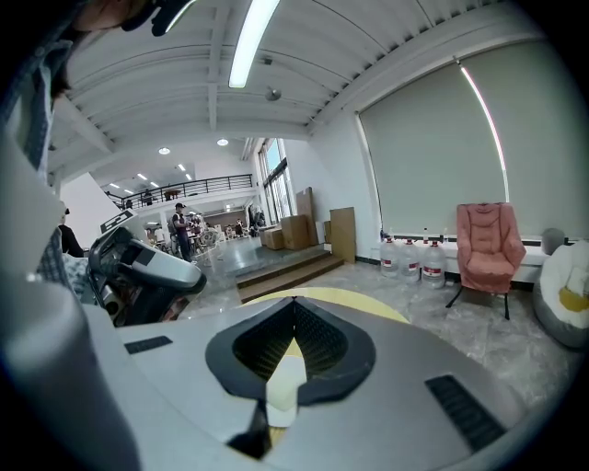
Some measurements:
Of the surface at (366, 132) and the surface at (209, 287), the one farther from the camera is the surface at (209, 287).
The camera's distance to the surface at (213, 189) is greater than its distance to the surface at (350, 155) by 2.26 m.
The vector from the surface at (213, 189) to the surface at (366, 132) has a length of 4.49 m.
